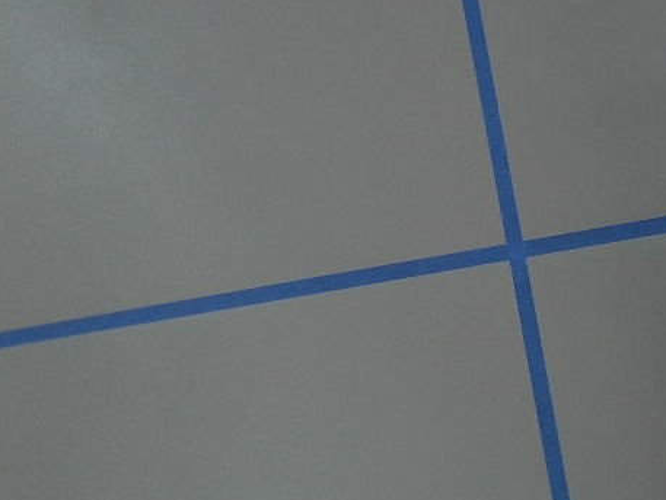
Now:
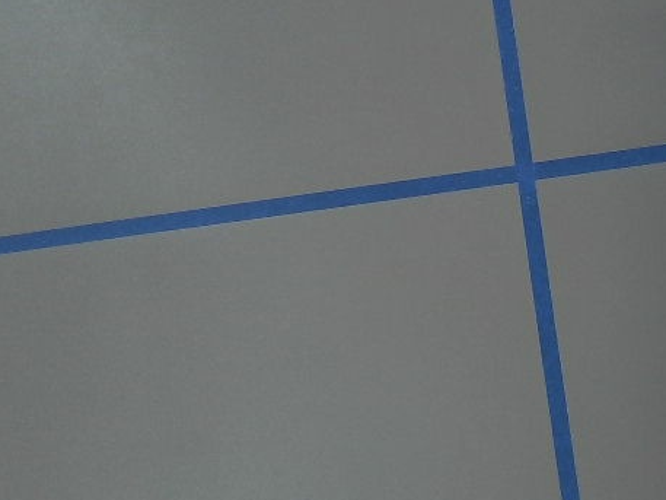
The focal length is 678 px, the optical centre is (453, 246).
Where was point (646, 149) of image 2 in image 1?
[630, 224]
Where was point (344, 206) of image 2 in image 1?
[347, 288]
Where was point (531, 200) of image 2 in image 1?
[522, 276]
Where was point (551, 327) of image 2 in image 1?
[547, 397]
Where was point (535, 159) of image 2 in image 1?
[525, 238]
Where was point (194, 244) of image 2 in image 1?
[208, 328]
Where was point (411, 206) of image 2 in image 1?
[410, 286]
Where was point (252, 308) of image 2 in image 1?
[263, 388]
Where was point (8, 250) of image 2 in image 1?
[35, 339]
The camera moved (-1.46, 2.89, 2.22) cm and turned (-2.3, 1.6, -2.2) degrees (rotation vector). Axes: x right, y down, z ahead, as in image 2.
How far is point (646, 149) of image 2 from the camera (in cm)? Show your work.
Match in image 1: (630, 224)
Lens distortion: small
Without the rotation = (630, 224) rotated by (2.3, -1.6, 2.2) degrees = (611, 203)
Parallax in y = 203 − 149 = 54 px
Pixels from centre = 203 − 246 = -43 px
Depth = (focal length × move down − pixels from centre × move ahead) / parallax = (678 × 2.89 − (-43) × 2.22) / 54 = (1959.42 − (-95.46)) / 54 = 2054.88 / 54 = 38.1 cm
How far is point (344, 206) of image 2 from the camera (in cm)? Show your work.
Match in image 1: (347, 288)
Lens distortion: small
Without the rotation = (347, 288) rotated by (2.3, -1.6, 2.2) degrees = (327, 256)
Parallax in y = 256 − 206 = 50 px
Pixels from centre = 256 − 246 = 10 px
Depth = (focal length × move down − pixels from centre × move ahead) / parallax = (678 × 2.89 − 10 × 2.22) / 50 = (1959.42 − 22.2) / 50 = 1937.22 / 50 = 38.7 cm
